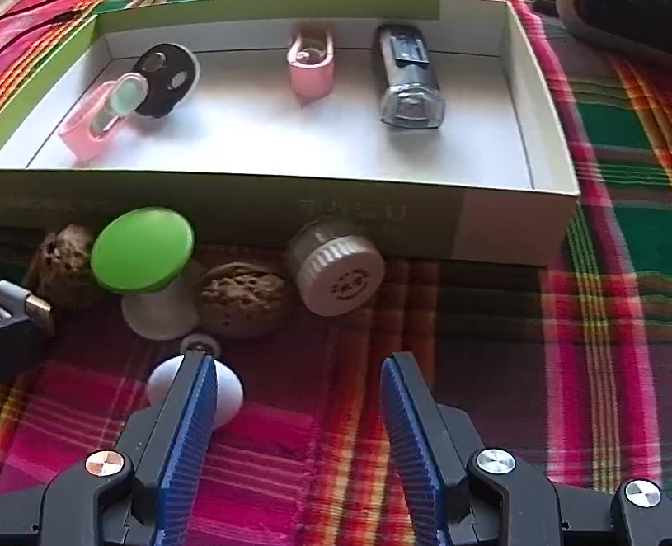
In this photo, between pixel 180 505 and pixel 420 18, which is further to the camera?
pixel 420 18

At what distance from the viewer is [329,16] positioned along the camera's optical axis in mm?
245

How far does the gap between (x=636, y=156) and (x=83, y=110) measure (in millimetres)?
267

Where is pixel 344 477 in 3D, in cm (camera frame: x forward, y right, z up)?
(13.3, 0.3, -5.7)

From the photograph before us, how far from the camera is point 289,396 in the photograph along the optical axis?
0.148m

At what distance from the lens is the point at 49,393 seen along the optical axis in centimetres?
14.8

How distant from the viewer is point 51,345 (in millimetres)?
159

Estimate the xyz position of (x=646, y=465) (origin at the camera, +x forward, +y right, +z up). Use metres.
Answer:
(0.125, 0.095, -0.059)

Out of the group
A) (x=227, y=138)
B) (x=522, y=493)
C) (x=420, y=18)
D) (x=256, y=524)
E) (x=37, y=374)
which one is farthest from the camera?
(x=420, y=18)

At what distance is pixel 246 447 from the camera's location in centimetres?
13.9

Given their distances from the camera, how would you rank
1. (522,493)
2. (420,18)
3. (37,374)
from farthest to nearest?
(420,18), (37,374), (522,493)

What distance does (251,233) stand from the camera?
0.563 feet

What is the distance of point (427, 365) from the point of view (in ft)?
0.498

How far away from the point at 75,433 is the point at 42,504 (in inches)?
3.22

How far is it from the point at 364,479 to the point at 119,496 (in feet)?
0.250

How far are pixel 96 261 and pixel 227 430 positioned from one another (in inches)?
2.55

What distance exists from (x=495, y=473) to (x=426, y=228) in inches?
3.72

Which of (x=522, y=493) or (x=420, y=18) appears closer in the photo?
(x=522, y=493)

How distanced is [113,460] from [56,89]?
9.02 inches

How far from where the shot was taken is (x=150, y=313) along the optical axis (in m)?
0.161

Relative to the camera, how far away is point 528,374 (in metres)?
0.148

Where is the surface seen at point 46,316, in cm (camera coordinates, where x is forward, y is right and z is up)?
(15.4, -9.9, -1.6)
